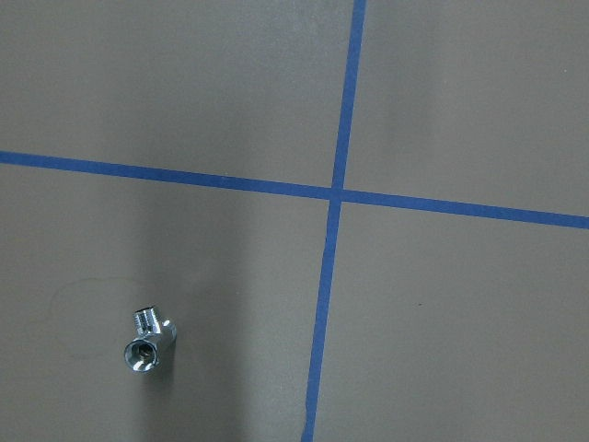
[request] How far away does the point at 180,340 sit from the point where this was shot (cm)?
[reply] 36.1 centimeters
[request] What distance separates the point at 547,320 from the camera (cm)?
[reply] 36.1 centimeters
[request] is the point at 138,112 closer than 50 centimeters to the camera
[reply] yes
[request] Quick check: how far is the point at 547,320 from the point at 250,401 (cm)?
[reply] 26.2 centimeters
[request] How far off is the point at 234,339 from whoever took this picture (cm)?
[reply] 36.1 centimeters
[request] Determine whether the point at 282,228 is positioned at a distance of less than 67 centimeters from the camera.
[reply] yes
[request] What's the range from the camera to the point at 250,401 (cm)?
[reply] 36.3 centimeters
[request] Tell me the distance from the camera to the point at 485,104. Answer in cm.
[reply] 35.3 centimeters
